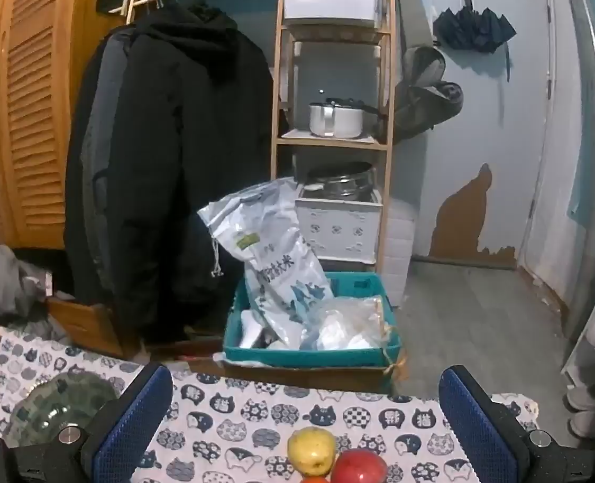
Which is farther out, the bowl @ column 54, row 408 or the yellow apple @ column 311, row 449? The bowl is the farther one.
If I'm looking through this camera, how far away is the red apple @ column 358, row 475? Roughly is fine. Close to 296 millimetres.
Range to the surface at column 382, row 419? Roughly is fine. Estimated at 417 millimetres.
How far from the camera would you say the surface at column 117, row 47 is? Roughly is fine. Estimated at 595 millimetres.
